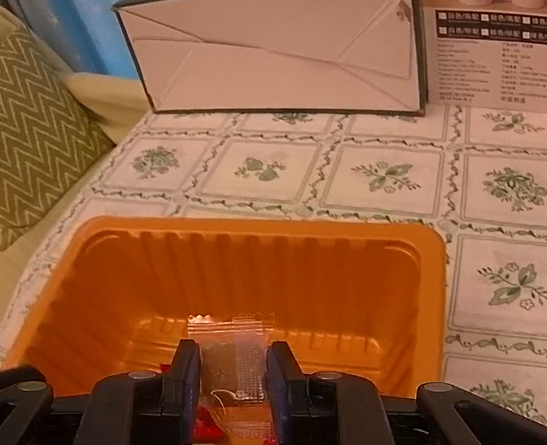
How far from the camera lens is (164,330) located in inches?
12.33

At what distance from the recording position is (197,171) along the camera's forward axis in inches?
16.68

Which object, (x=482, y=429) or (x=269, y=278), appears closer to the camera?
(x=482, y=429)

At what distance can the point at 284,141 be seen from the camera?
43.1 cm

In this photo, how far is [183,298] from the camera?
30.7cm

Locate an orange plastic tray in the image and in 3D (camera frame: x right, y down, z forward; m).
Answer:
[261, 232], at (-0.006, 0.006, 0.268)

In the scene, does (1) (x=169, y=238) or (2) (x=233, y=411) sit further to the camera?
(1) (x=169, y=238)

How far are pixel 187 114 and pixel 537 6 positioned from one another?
1.131 ft

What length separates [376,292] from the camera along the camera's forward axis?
264 millimetres

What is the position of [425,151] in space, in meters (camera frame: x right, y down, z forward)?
(0.121, -0.056, 0.385)

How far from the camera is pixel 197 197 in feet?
1.303

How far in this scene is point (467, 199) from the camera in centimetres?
34.1

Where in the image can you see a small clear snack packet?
(234, 363)

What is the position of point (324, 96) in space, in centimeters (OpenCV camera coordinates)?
(4.6, -11.2, 43.8)

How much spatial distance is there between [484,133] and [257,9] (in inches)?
8.50

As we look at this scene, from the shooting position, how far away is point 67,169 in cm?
104.7

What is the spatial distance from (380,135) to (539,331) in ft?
0.702

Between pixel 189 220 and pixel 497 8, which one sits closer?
pixel 189 220

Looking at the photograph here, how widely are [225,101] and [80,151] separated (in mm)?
713
